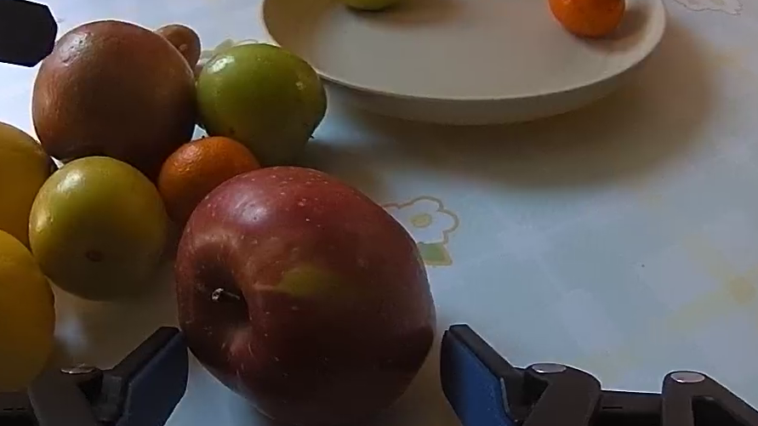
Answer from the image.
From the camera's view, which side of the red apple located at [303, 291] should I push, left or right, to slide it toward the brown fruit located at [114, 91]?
right

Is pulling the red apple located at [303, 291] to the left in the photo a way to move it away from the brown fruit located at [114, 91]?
no

